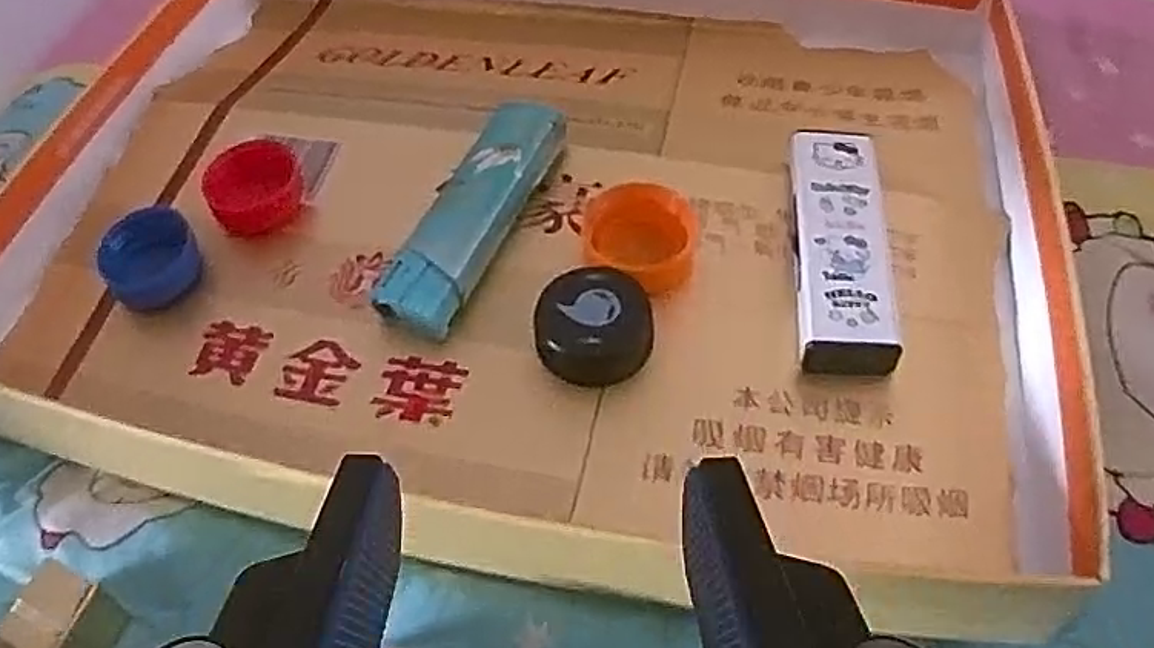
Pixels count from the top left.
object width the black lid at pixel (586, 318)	1.1 in
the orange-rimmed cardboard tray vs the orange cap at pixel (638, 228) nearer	The orange-rimmed cardboard tray
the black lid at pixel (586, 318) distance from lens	9.1 in
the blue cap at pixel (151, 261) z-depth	10.2 in
